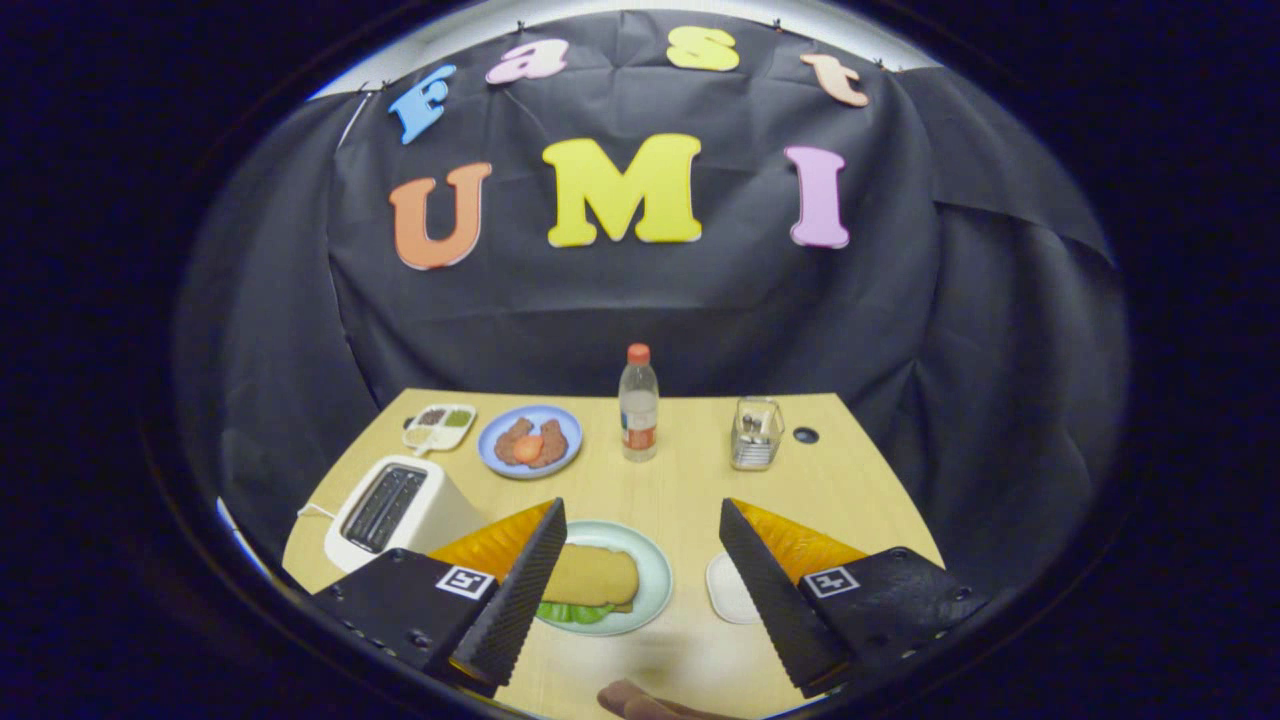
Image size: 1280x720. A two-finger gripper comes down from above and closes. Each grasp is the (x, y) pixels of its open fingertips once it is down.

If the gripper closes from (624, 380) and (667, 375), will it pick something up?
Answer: No

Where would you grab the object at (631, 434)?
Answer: [[618, 367], [658, 362]]

